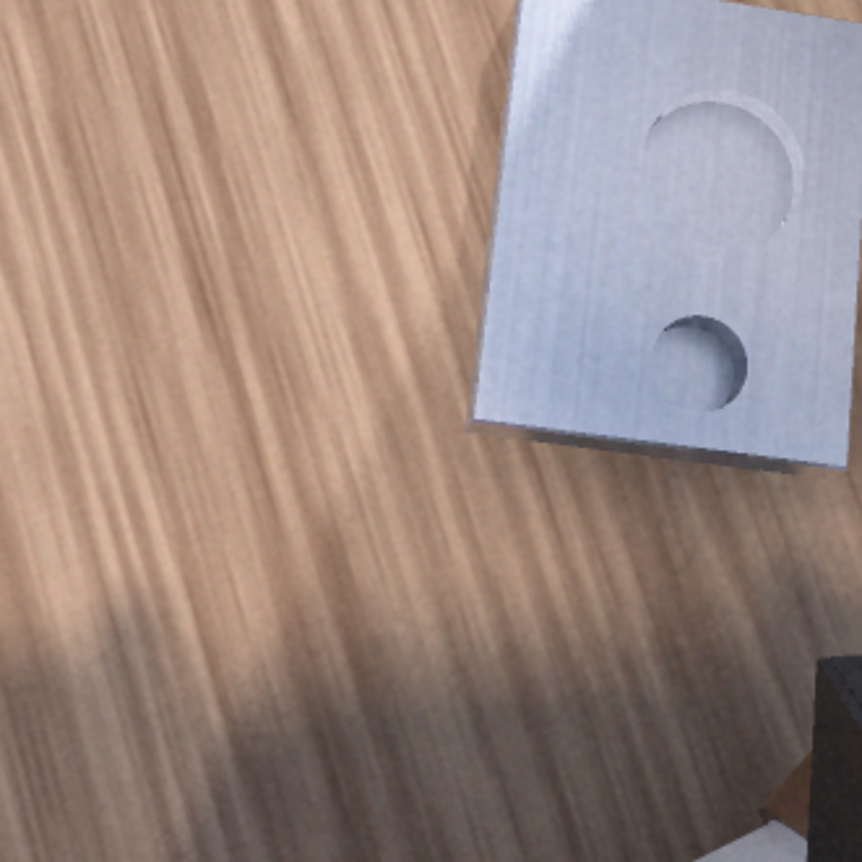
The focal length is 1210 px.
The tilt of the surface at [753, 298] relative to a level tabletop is 0°.
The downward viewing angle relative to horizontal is 80°.
